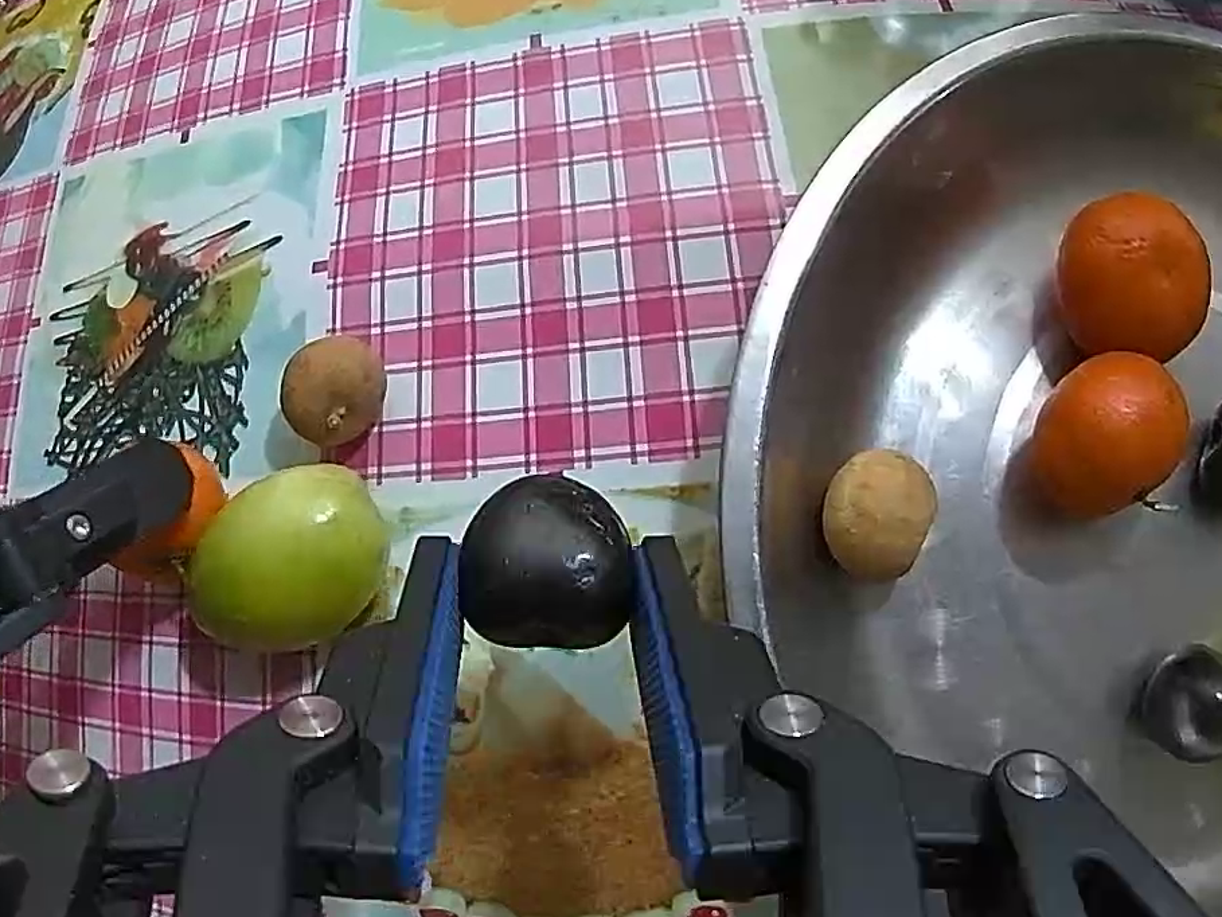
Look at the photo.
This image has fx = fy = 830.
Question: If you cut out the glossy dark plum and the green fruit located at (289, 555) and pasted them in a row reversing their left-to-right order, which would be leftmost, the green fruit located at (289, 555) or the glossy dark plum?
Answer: the glossy dark plum

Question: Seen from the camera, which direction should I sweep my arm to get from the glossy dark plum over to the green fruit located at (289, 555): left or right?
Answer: left

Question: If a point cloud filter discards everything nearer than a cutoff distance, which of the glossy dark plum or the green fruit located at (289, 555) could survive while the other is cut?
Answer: the green fruit

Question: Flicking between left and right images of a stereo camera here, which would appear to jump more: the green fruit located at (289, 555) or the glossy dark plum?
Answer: the glossy dark plum

